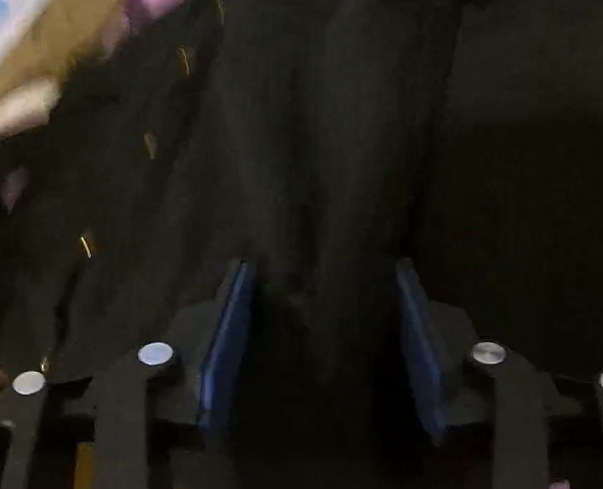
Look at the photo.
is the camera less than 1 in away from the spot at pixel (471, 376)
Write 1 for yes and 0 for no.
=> 0
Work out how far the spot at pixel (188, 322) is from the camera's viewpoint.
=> 3.6 in
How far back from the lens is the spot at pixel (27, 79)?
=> 18.8 in
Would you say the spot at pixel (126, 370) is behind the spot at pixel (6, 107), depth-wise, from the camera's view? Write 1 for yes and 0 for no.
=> 0
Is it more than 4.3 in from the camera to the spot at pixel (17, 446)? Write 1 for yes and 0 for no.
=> 0
